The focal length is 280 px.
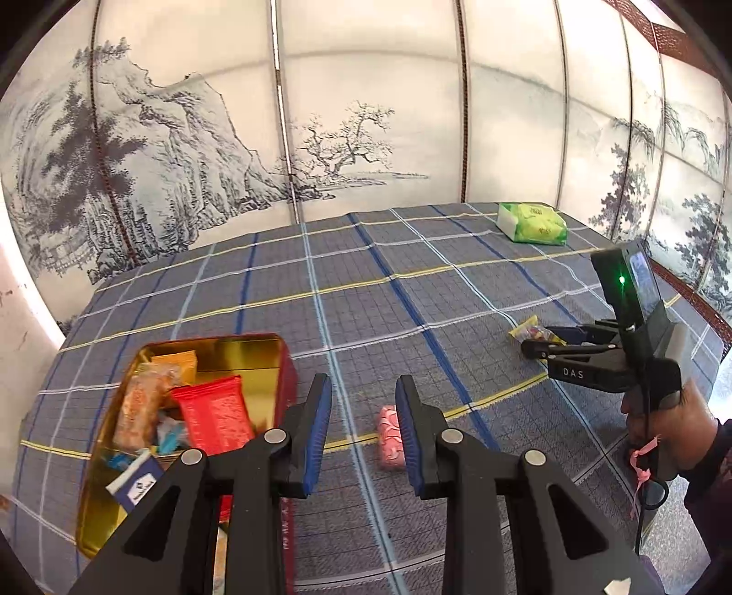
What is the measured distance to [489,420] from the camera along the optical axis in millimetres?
214

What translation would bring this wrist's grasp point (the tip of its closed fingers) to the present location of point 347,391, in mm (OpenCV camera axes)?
(-15, 38, 121)

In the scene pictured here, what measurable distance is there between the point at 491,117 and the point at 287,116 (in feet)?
1.909

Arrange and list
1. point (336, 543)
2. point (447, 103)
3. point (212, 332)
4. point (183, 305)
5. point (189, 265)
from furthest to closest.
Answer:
point (447, 103) → point (189, 265) → point (183, 305) → point (212, 332) → point (336, 543)

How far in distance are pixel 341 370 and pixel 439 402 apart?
0.099 m

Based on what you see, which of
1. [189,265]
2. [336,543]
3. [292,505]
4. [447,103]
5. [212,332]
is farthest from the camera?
[447,103]

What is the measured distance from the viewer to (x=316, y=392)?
0.324 feet

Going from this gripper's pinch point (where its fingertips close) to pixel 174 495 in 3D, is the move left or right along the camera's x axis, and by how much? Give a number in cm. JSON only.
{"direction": "left", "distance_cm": 4.8}

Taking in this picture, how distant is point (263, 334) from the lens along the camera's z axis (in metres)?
0.244

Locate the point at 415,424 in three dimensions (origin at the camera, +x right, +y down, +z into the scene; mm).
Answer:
(16, 35, 82)

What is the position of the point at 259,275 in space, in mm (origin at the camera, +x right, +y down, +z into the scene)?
(-168, -59, 429)

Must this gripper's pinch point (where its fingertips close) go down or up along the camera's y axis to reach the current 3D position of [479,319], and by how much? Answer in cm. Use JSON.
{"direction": "up", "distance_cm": 2.5}

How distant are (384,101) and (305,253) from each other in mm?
471

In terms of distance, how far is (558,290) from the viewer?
35.3 cm

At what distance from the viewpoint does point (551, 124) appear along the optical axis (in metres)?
0.667

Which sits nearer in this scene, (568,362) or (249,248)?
(568,362)

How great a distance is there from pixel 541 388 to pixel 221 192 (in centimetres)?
75.8

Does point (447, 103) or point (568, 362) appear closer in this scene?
point (568, 362)

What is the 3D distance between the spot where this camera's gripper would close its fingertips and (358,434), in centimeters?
10.8

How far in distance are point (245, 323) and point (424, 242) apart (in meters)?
0.326

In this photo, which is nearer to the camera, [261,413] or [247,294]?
[261,413]

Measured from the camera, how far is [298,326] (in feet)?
1.070

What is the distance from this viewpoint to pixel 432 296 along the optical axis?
0.356 meters

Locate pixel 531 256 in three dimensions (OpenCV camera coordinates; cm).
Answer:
(30.1, -9.9, 43.6)

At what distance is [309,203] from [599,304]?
694 mm

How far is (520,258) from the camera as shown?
0.429 m

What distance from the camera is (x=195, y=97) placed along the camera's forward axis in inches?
16.89
